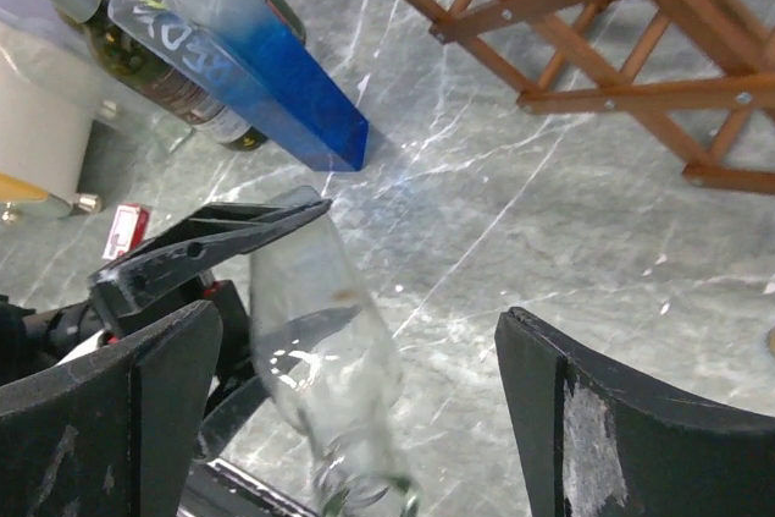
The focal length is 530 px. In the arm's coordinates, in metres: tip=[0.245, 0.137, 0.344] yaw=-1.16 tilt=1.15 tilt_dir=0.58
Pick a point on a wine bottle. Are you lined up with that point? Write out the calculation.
Wine bottle: pixel (123, 58)
Where the gripper would land if lowered straight down: (516, 362)
Offset right in the picture ≈ -0.286 m
Offset up in the picture ≈ 0.249 m
Picture right, in the arm's axes = (cos(yaw), sin(yaw)) = (cos(-1.16), sin(-1.16)) = (0.399, -0.917)
Picture up, in the arm's axes = (-sin(yaw), cos(yaw)) = (0.917, 0.399)
Move = offset right × picture right + offset up × picture up = -0.286 × (0.399, -0.917) + 0.249 × (0.917, 0.399) = (0.114, 0.362) m
Goal = tip + move = (0.245, 0.137) + (0.114, 0.362) = (0.359, 0.499) m
Distance to move = √(0.114² + 0.362²) = 0.380 m
Lined up (within 0.02 m)? 0.380 ≥ 0.02, so no
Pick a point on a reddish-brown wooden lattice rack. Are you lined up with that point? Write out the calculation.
Reddish-brown wooden lattice rack: pixel (752, 49)
Where the gripper would land if lowered straight down: (516, 362)
Offset right in the picture ≈ 0.156 m
Offset up in the picture ≈ 0.152 m
Picture right, in the arm's axes = (cos(yaw), sin(yaw)) = (cos(-1.16), sin(-1.16)) = (0.399, -0.917)
Picture up, in the arm's axes = (-sin(yaw), cos(yaw)) = (0.917, 0.399)
Move = offset right × picture right + offset up × picture up = 0.156 × (0.399, -0.917) + 0.152 × (0.917, 0.399) = (0.202, -0.082) m
Goal = tip + move = (0.245, 0.137) + (0.202, -0.082) = (0.447, 0.055) m
Distance to move = √(0.202² + (-0.082)²) = 0.218 m
Lined up (within 0.02 m)? 0.218 ≥ 0.02, so no
